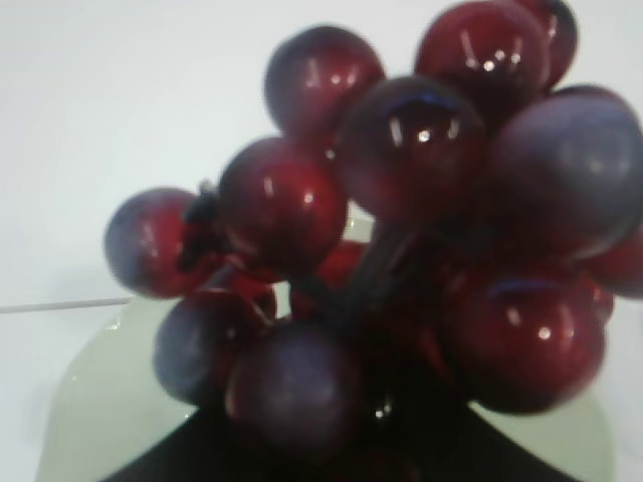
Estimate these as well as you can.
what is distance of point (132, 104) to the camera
Around 0.402 m.
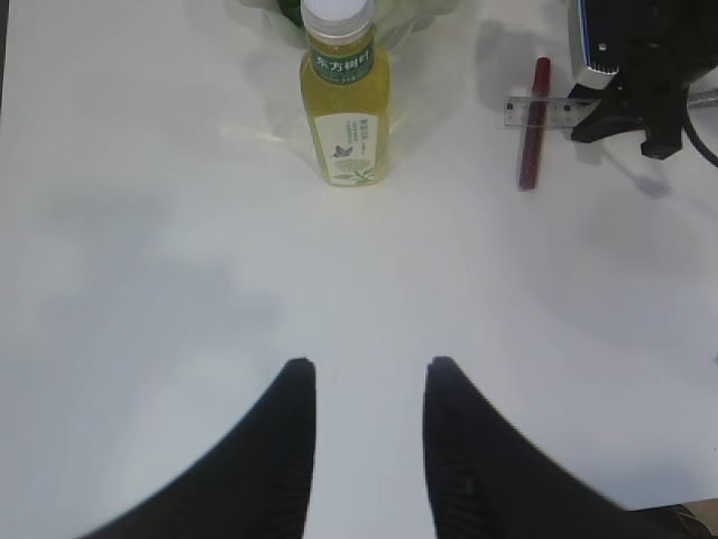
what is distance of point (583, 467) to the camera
Around 0.419 m.
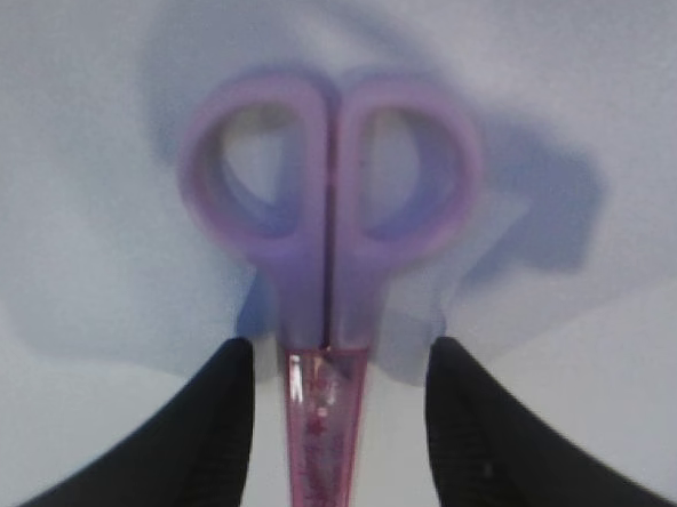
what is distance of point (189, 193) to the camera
Around 0.102 m.
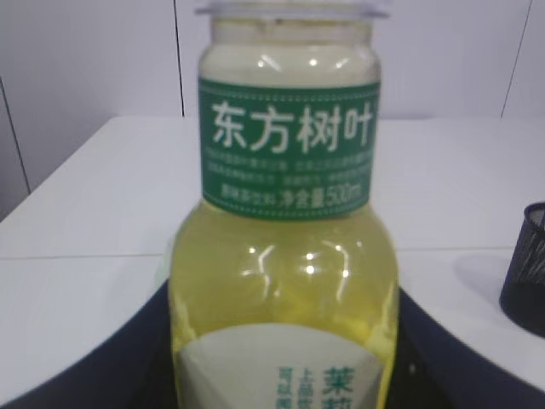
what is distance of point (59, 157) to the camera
Around 1.044 m.
